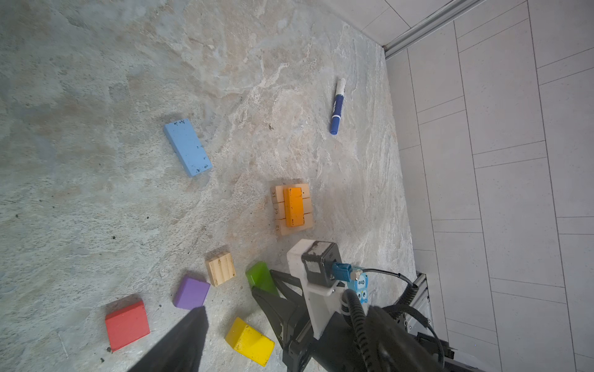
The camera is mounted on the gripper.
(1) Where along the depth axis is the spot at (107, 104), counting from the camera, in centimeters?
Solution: about 21.5 centimeters
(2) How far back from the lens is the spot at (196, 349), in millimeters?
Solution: about 81 millimeters
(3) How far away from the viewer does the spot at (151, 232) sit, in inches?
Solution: about 9.1 inches
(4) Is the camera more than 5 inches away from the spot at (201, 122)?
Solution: yep
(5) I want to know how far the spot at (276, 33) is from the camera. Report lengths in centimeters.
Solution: about 37.6 centimeters
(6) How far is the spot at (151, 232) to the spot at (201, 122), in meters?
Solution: about 0.142 meters
